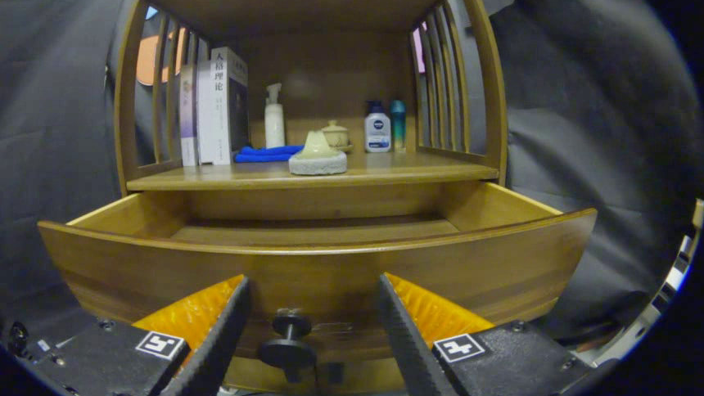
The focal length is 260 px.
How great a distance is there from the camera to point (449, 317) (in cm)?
10.1

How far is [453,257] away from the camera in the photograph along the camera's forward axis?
0.504 feet

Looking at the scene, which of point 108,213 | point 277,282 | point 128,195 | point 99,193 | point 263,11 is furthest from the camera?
point 99,193

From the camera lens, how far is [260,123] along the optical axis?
0.593 m

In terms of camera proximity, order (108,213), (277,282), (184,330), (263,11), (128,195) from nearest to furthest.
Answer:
(184,330) → (277,282) → (108,213) → (128,195) → (263,11)

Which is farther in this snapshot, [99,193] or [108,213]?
[99,193]

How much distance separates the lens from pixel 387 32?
54.2cm

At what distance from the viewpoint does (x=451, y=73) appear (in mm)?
412

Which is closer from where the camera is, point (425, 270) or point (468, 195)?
point (425, 270)

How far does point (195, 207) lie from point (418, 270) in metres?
0.435

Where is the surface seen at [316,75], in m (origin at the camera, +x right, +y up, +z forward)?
(-0.080, 0.340, 0.573)

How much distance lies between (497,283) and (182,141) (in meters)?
0.546

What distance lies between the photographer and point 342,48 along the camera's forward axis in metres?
0.556

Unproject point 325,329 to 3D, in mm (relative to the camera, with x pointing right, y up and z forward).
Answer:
(-15, -103, 158)

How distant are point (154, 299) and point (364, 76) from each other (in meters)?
0.646

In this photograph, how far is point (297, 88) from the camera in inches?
22.75

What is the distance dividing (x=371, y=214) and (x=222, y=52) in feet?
1.491

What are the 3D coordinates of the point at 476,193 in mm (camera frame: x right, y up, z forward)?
(181, 4, 353)

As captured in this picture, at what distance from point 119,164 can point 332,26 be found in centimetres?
56.5

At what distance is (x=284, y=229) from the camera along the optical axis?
0.422 m

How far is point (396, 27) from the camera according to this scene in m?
0.504

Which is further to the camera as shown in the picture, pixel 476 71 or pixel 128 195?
pixel 476 71

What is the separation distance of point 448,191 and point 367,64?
409 mm
